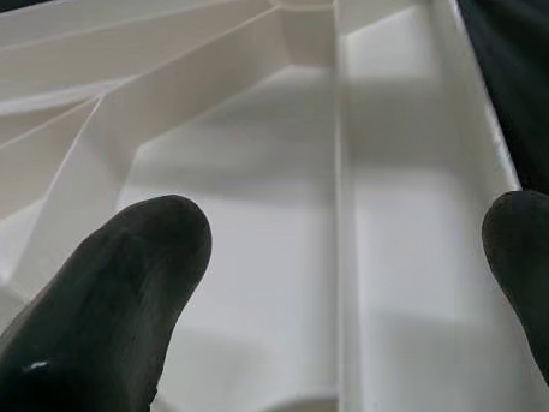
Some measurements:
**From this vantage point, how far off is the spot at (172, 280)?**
About 8.3 centimeters.

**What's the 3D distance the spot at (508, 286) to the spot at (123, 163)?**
About 17.9 centimeters.

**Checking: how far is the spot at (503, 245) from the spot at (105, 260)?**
About 6.9 centimeters.

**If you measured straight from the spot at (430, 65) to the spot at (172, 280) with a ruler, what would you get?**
About 17.9 centimeters.

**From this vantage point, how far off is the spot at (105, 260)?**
About 7.1 centimeters.

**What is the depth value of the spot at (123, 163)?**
About 22.3 centimeters.

